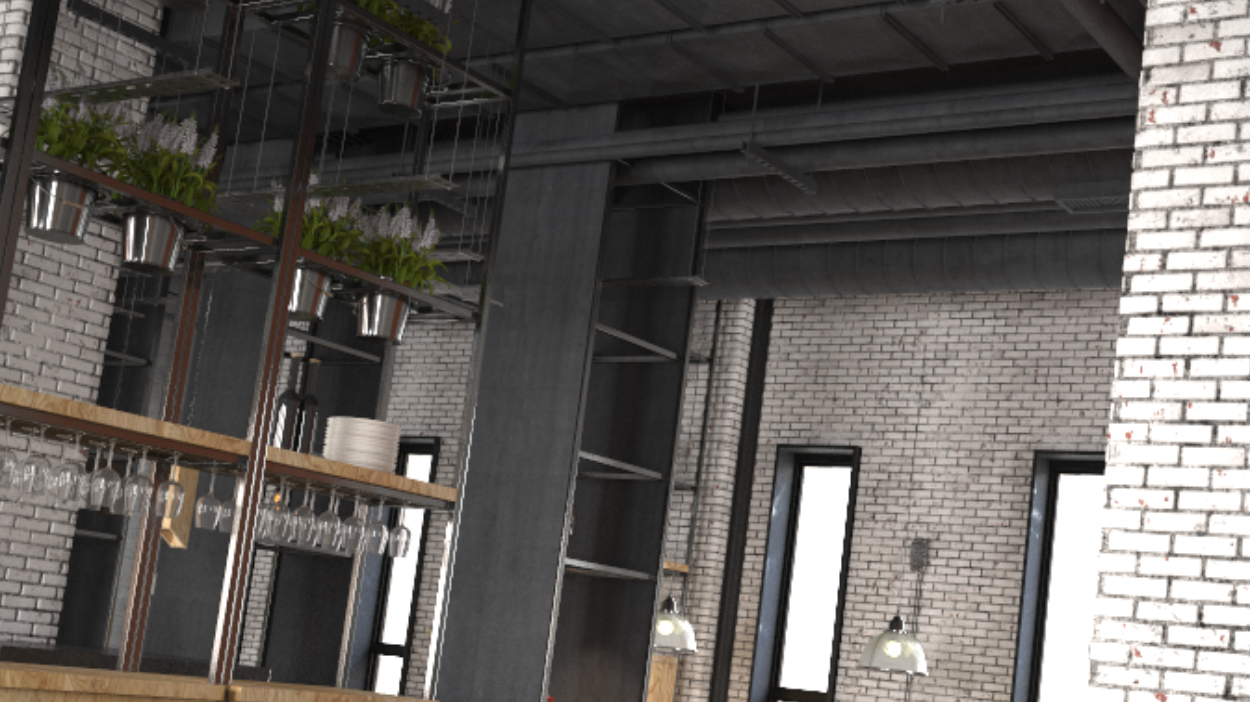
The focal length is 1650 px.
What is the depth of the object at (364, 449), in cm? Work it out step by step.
Edge pixels: (322, 451), (397, 451)
True span ≈ 34.9 cm
Span in pixels = 397 − 322 = 75 px
Depth = focal length × true span ÷ span in pixels = 1650 × 34.9 ÷ 75 = 767.8 cm
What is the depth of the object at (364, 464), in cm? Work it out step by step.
Edge pixels: (328, 459), (395, 466)
True span ≈ 31.4 cm
Span in pixels = √((395 − 328)² + (466 − 459)²) = 67 px
Depth = focal length × true span ÷ span in pixels = 1650 × 31.4 ÷ 67 = 773.3 cm
